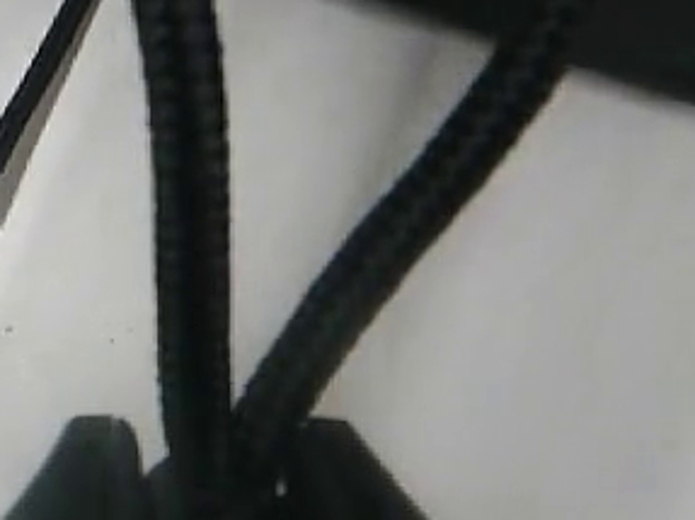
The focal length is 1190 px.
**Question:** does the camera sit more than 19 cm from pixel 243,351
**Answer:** Yes.

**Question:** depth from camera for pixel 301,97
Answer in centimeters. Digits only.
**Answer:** 32.6

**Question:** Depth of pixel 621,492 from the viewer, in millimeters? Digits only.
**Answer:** 326

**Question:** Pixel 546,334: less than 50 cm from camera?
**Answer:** Yes.

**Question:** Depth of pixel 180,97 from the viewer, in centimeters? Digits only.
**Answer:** 10.5

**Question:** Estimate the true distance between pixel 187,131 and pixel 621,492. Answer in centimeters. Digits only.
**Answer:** 24.7

